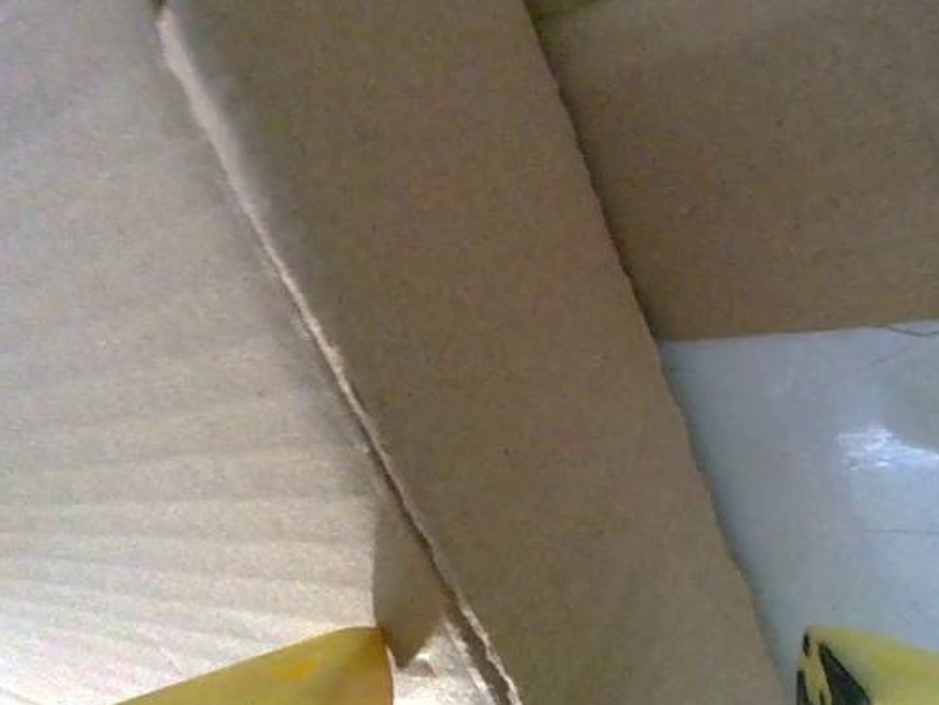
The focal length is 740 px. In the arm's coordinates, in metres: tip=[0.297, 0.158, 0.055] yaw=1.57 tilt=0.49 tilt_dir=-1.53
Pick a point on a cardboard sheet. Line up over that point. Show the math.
Cardboard sheet: at (856, 127)
Going straight down, the gripper lands at: (592, 666)
Error right in the image ≈ 0.016 m
Error up in the image ≈ 0.060 m
Image right, in the arm's axes = (cos(yaw), sin(yaw)) = (cos(1.57), sin(1.57)) = (0.001, 1.000)
Image up, in the arm's axes = (-sin(yaw), cos(yaw)) = (-1.000, 0.001)
Move = error right × image right + error up × image up = 0.016 × (0.001, 1.000) + 0.060 × (-1.000, 0.001) = (-0.060, 0.016) m
New position = tip + move = (0.297, 0.158) + (-0.060, 0.016) = (0.237, 0.174) m
Length of the move = √((-0.060)² + 0.016²) = 0.062 m
Lined up before the move (within 0.02 m)? 0.062 ≥ 0.02, so no
